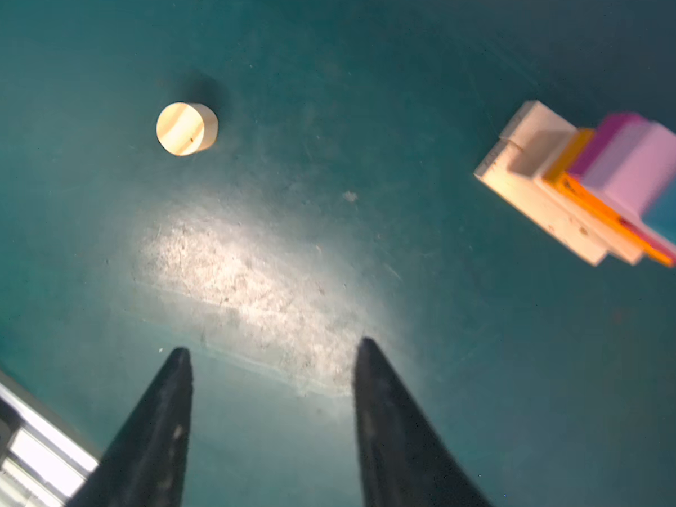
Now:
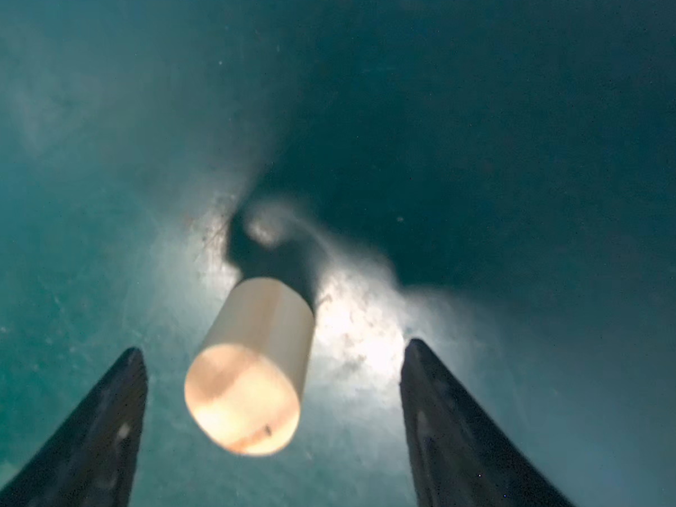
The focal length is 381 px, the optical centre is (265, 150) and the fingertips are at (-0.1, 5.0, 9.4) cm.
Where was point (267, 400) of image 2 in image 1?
[193, 119]
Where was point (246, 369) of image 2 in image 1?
[185, 110]
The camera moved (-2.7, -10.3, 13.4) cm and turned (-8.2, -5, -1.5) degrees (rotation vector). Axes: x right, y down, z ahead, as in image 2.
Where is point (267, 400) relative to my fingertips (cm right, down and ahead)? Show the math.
Match in image 1: (193, 119)
Lens distortion: small
With the camera's turn undone = (193, 119) rotated by (8.2, 5, 1.5) degrees = (227, 62)
Parallax in y = 62 − 400 = -338 px
Pixels from centre = 62 − 150 = -88 px
Depth = (focal length × move down − pixels from centre × move ahead) ÷ parallax = (381 × (-10.3) − (-88) × 13.4) ÷ (-338) = (-3924.3 − (-1179.2)) ÷ (-338) = -2745.1 ÷ (-338) = 8.1 cm
Right of the camera ≈ 0.0 cm
Down from the camera ≈ 5.0 cm
Offset = (right, down, depth) − fingertips = (0.0, 5.0, 8.1) − (-0.1, 5.0, 9.4) = (0.1, 0.0, -1.3) cm
Is that point where the fingertips would close? yes
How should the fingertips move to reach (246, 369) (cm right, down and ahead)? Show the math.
Match in image 1: (185, 110)
Lens distortion: small
With the camera's turn undone = (185, 110) rotated by (8.2, 5, 1.5) degrees = (219, 53)
Parallax in y = 53 − 369 = -316 px
Pixels from centre = 53 − 150 = -97 px
Depth = (focal length × move down − pixels from centre × move ahead) ÷ parallax = (381 × (-10.3) − (-97) × 13.4) ÷ (-316) = (-3924.3 − (-1299.8)) ÷ (-316) = -2624.5 ÷ (-316) = 8.3 cm
Right of the camera ≈ -0.4 cm
Down from the camera ≈ 4.5 cm
Offset = (right, down, depth) − fingertips = (-0.4, 4.5, 8.3) − (-0.1, 5.0, 9.4) = (-0.3, -0.5, -1.1) cm
Is that point where the fingertips would close? maybe
